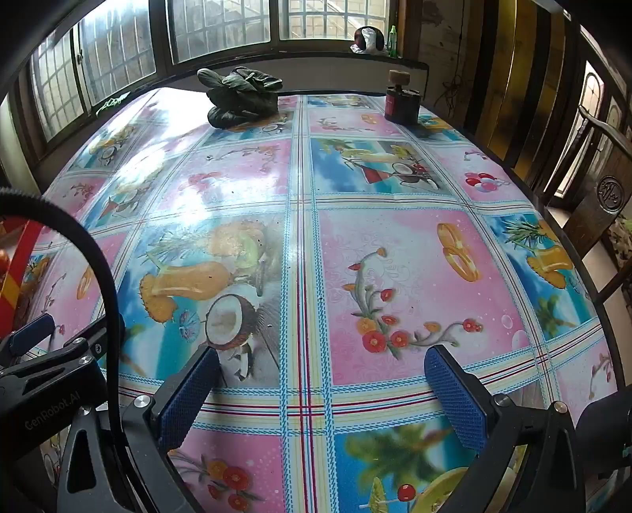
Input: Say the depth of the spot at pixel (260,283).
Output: ~14.0cm
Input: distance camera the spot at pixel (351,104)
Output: ~37.8cm
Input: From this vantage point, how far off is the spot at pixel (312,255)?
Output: ~15.2cm
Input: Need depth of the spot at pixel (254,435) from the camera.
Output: ~9.2cm
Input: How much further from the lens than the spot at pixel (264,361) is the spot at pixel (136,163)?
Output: ~15.4cm
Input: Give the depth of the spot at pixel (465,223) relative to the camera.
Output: ~17.1cm
